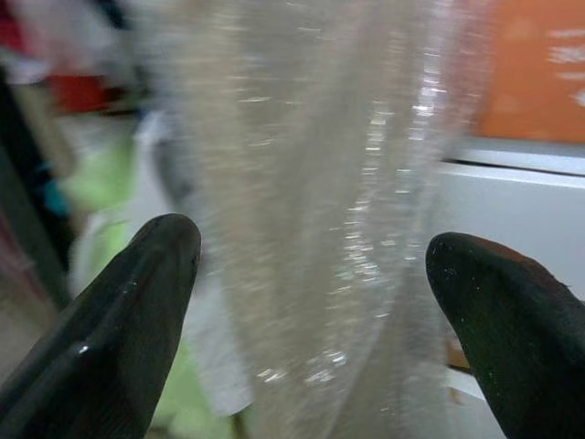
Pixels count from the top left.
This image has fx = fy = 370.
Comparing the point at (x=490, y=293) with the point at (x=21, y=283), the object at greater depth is the point at (x=21, y=283).
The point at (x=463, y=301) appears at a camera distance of 8.6cm.
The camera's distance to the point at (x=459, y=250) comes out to 8.8cm.
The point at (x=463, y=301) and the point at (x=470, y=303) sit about 0.3cm from each other.
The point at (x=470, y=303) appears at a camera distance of 8.3cm.
